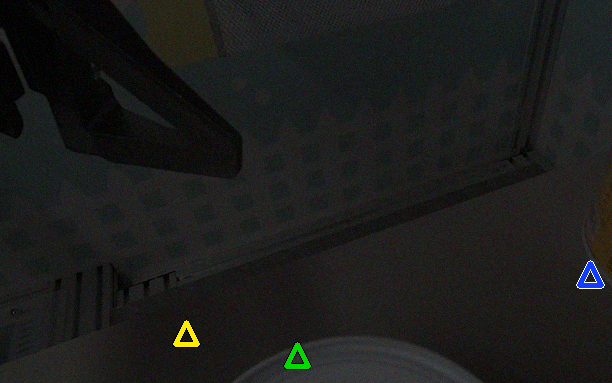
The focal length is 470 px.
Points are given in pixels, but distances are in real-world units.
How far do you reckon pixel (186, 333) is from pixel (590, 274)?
Roughly 0.178 m.
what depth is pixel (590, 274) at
Its depth is about 0.191 m.
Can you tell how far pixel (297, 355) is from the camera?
Approximately 0.089 m.
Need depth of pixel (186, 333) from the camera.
The camera is 0.204 m from pixel (186, 333).
